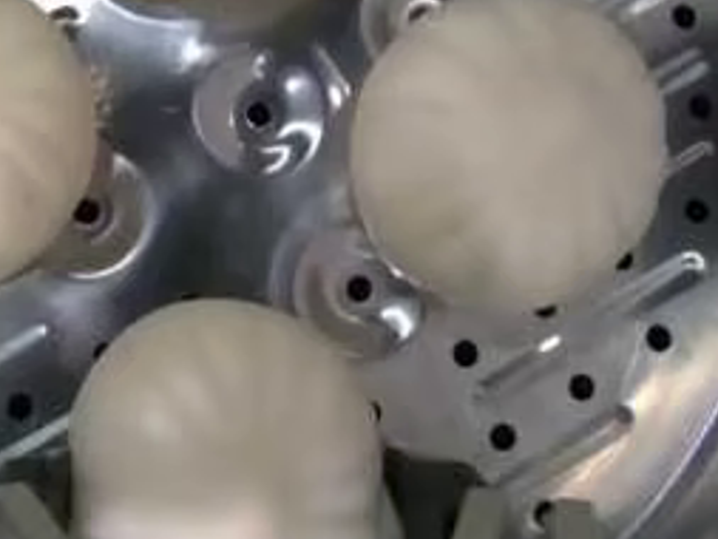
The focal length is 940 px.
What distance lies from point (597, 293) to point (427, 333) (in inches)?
1.78

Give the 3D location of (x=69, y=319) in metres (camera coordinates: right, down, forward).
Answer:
(-0.073, 0.013, 0.229)

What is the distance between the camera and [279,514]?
0.721 ft

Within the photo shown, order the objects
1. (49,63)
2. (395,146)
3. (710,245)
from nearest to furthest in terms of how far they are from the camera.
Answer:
(49,63) → (395,146) → (710,245)

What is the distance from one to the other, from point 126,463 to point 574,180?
0.12 m

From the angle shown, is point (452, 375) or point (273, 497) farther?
point (452, 375)

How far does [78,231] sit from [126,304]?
0.074 ft

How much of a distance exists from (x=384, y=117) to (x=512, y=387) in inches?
3.04

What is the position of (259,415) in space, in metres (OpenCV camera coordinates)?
(-0.024, 0.035, 0.225)

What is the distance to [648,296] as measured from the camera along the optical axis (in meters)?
0.26

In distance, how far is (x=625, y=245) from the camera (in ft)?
0.76

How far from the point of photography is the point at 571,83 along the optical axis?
8.60 inches

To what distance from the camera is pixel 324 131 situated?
0.25 metres

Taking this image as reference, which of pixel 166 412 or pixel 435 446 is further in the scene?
pixel 435 446

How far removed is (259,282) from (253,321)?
0.01m

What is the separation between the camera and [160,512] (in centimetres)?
21.7

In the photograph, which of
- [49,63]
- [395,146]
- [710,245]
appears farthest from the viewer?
[710,245]

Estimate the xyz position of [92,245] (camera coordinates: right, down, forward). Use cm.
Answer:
(-6.8, -0.6, 23.2)

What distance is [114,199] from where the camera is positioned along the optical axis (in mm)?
234

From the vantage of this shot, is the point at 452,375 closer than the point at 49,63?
No

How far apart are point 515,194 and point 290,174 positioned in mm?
58

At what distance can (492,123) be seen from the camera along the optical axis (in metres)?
0.22

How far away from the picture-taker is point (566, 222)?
0.22 metres
